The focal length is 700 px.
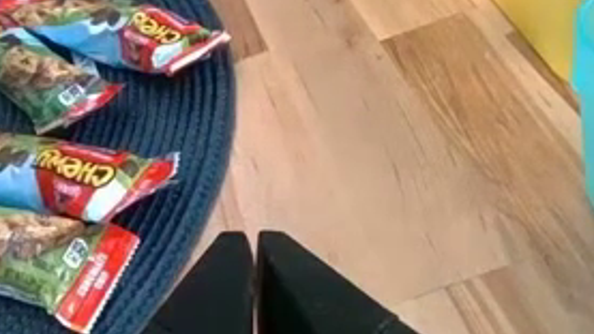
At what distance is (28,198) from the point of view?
0.26 metres

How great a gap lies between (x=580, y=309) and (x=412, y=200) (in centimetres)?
6.1

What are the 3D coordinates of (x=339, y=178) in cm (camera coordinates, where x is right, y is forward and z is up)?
(1.4, 26.6, -0.4)

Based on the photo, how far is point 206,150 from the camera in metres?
0.28

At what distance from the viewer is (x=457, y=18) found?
0.32m

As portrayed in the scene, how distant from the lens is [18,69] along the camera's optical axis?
309 millimetres

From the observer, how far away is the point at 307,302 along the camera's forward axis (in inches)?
3.30

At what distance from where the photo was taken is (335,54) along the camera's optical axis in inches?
12.30

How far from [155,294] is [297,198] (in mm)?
61

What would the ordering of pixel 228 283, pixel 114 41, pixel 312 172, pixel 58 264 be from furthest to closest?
pixel 114 41, pixel 312 172, pixel 58 264, pixel 228 283

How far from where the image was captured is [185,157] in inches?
11.12

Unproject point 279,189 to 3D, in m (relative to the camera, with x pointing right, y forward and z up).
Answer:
(-0.007, 0.267, -0.008)

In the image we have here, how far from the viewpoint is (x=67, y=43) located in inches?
12.73

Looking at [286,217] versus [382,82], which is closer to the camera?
[286,217]

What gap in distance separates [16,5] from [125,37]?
79 millimetres

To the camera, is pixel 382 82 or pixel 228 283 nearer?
pixel 228 283

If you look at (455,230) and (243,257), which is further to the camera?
(455,230)

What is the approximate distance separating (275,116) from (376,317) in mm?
215

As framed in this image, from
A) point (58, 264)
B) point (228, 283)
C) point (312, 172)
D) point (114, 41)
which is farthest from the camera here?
point (114, 41)

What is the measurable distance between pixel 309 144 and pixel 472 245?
0.235ft

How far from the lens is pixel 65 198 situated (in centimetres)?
25.4

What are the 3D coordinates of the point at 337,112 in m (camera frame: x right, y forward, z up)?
(0.015, 0.289, 0.022)
